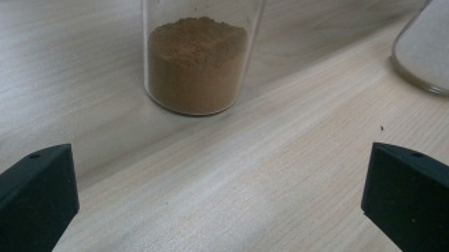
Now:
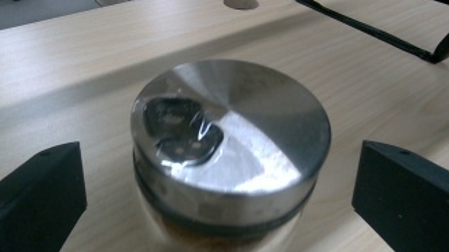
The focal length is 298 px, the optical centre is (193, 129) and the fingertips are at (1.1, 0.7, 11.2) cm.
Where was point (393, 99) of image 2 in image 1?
[345, 1]
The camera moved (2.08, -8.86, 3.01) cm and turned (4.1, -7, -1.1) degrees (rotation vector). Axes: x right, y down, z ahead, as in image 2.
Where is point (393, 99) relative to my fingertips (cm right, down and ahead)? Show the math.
Match in image 1: (345, 1)
Lens distortion: small
With the camera's turn undone = (345, 1) rotated by (-4.1, 7, 1.1) degrees = (391, 21)
Parallax in y = 21 - 99 = -78 px
Pixels from centre = 21 - 129 = -108 px
Depth = (focal length * move down - pixels from centre * move ahead) / parallax = (298 * (-8.86) - (-108) * 3.01) / (-78) = (-2640.28 - (-325.08)) / (-78) = -2315.2 / (-78) = 29.7 cm
Right of the camera: about 20.1 cm
Down from the camera: about -3.1 cm
From the fingertips = (right, down, depth) - fingertips = (20.1, -3.1, 29.7) - (1.1, 0.7, 11.2) = (19.0, -3.8, 18.5) cm
Between the fingers? no
